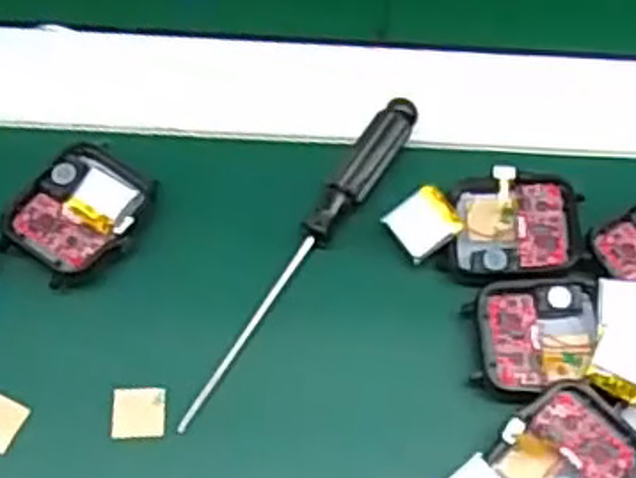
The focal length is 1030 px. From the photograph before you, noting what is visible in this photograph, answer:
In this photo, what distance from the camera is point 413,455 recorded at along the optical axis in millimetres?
314

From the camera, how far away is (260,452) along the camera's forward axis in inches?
12.37

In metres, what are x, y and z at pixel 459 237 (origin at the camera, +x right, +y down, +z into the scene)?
(0.047, -0.001, 0.339)

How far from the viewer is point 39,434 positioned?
0.319 m

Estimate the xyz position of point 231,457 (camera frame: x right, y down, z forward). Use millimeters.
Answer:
(-26, 66, 314)

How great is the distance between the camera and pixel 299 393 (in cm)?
32.2

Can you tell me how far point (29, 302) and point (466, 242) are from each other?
0.464 ft

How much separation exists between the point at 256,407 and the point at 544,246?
0.106 meters

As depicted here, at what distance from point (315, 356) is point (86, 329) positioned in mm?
72

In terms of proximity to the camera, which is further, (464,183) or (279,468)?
(464,183)

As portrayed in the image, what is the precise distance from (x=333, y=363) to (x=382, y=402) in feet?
0.066

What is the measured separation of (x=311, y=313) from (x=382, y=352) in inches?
1.03

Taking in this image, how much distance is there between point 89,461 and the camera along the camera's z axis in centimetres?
31.5

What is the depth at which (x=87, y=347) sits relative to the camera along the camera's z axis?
1.072 ft

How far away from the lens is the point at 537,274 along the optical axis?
32.8 cm

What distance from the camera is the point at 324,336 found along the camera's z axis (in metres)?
0.329

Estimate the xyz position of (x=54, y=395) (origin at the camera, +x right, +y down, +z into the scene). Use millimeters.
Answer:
(-81, 48, 322)

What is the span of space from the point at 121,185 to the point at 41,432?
84 mm

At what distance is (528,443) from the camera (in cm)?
30.3
